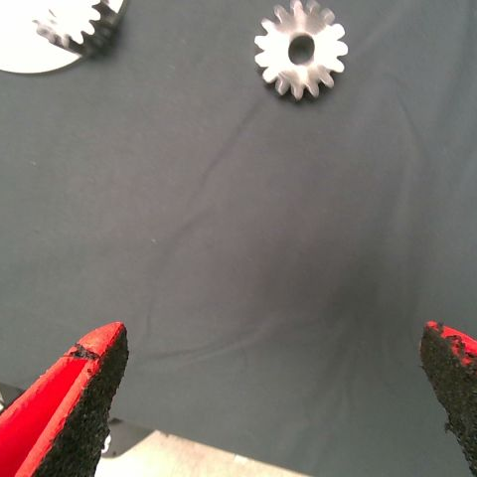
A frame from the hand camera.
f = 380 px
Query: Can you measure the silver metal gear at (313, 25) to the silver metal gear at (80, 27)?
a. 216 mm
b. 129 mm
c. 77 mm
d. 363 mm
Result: b. 129 mm
